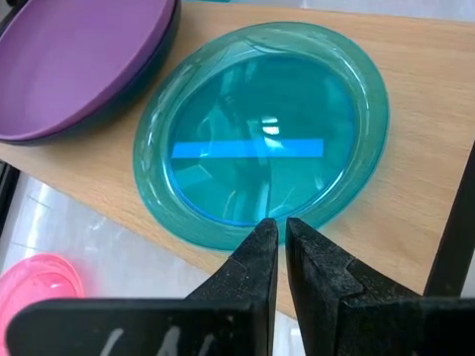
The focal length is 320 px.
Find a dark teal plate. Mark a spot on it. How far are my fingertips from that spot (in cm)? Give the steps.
Where the fingertips would meet: at (281, 237), depth ≈ 11.0 cm
Dark teal plate: at (263, 128), depth ≈ 19.7 cm
Ahead = object depth − fingertip depth = 19.7 − 11.0 = 8.7 cm
Right of the fingertips ≈ -0.3 cm
Down from the fingertips ≈ -5.2 cm
Distance = √(ahead² + right² + down²) = √(8.7² + (-0.3)² + (-5.2)²) = 10.1 cm
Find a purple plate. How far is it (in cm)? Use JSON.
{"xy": [76, 44], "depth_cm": 28.4}
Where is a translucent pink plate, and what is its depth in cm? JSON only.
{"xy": [42, 278], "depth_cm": 39.2}
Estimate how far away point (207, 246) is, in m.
0.17
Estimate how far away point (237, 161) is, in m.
0.19
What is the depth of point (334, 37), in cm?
20.1
